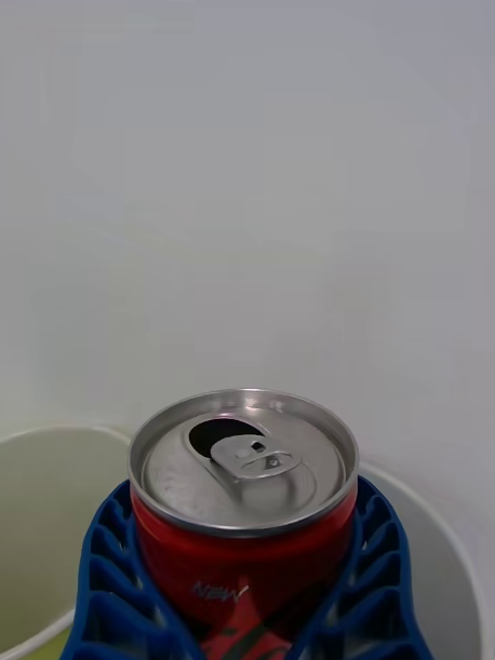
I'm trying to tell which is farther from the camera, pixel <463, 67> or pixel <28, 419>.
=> Pixel <28, 419>
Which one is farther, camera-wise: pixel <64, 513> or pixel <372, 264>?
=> Pixel <64, 513>
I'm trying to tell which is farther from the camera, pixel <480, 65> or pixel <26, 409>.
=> Pixel <26, 409>
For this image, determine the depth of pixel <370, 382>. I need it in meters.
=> About 0.292 m
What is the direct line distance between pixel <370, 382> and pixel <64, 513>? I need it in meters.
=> About 0.303 m
